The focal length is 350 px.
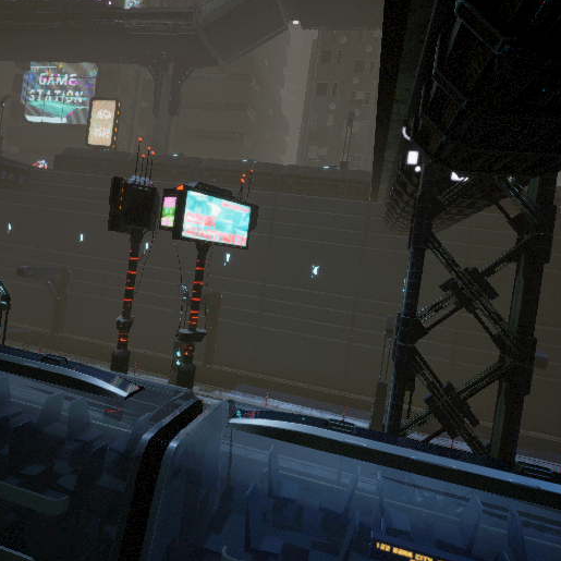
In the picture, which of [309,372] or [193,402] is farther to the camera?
[309,372]

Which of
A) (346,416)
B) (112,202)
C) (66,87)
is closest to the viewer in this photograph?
(112,202)

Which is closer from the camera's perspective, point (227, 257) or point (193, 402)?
point (193, 402)

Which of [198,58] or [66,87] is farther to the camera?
[66,87]

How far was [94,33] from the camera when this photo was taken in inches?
1063

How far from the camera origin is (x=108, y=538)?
23.9ft

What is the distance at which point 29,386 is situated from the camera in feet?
57.0

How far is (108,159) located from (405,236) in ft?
72.4

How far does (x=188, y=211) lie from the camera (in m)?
9.86

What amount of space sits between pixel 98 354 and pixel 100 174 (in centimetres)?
1313

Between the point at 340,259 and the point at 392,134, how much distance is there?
1159cm

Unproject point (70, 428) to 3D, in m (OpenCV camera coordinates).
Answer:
(-4.23, 2.97, 7.33)

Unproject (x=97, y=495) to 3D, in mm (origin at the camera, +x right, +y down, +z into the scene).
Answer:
(-3253, 3811, 6519)

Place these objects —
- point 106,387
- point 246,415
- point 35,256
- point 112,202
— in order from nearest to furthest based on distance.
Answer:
point 246,415 → point 106,387 → point 112,202 → point 35,256

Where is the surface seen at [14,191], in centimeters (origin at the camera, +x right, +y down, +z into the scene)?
(-2078, -708, 2777)

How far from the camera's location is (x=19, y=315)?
1101 inches

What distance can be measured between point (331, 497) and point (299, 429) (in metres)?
1.91

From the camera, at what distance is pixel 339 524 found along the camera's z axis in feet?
20.5

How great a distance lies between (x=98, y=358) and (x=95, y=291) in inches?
236

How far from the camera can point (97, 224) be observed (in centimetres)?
2588

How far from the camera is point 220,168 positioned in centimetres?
2399

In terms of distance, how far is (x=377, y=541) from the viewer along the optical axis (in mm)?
4437

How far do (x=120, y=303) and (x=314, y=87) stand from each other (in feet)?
82.4
